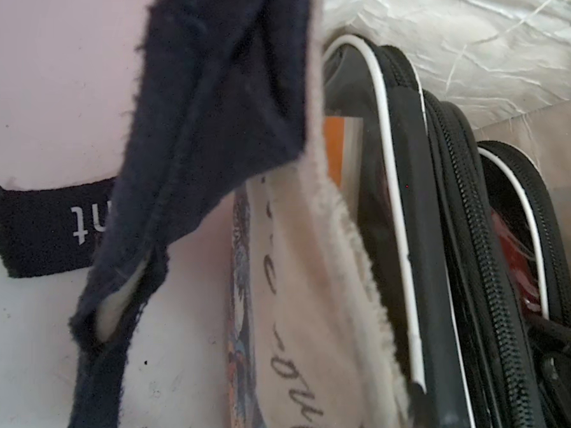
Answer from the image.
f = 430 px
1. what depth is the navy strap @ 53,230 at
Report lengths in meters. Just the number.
0.226
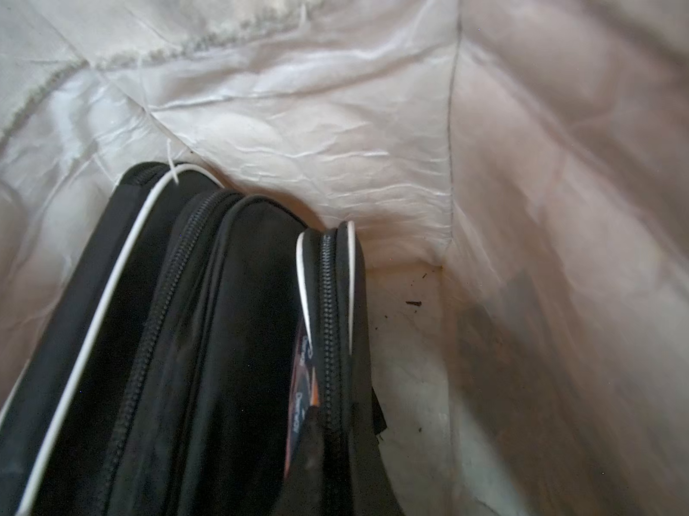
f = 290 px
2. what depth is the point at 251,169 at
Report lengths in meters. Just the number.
0.143
